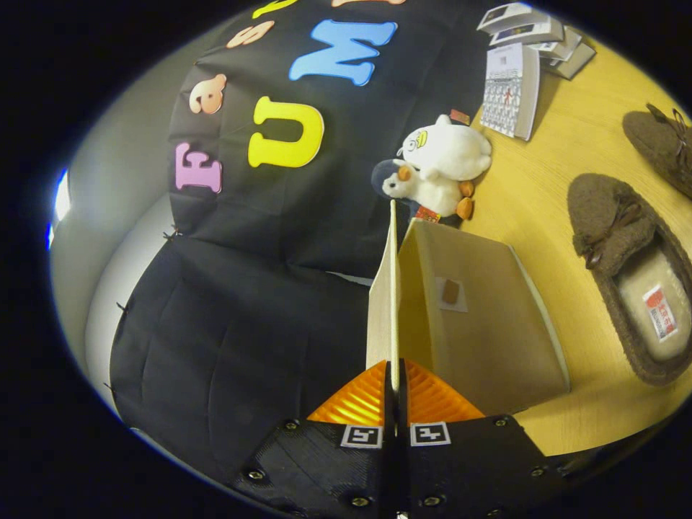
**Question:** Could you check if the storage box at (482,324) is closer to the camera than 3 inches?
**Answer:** no

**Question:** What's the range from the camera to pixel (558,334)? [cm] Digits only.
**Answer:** 17.8

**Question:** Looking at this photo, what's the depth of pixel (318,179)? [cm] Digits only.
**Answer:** 85.9

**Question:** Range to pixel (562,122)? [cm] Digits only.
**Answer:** 17.1

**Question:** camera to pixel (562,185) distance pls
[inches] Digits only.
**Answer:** 7.8

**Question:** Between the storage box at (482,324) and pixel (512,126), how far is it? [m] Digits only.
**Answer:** 0.360

